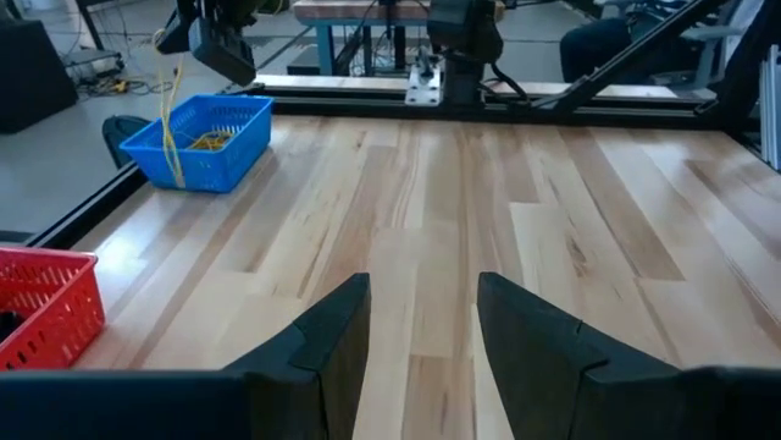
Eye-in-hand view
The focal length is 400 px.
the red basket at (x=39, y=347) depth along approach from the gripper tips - 4 inches
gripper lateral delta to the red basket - Left 9 inches
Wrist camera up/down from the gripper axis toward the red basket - Down
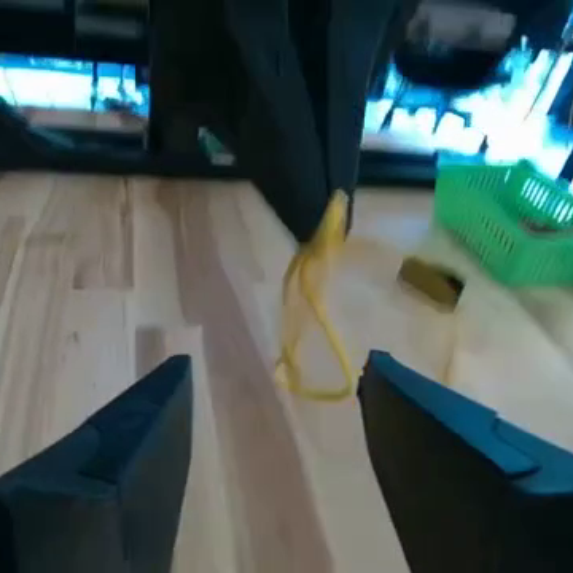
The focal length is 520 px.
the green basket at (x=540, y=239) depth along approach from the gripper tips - 12 inches
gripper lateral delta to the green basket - Right 9 inches
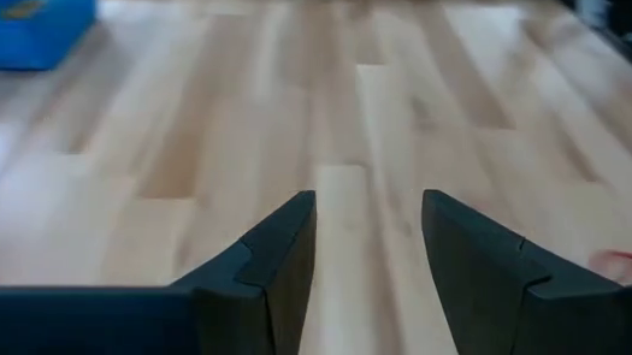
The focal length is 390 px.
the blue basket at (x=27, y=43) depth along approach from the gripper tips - 10 inches
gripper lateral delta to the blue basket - Left 11 inches
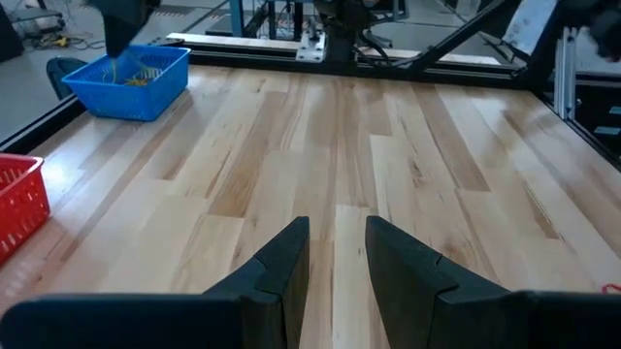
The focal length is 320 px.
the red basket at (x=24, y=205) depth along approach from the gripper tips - 6 inches
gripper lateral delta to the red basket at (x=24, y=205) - Left 10 inches
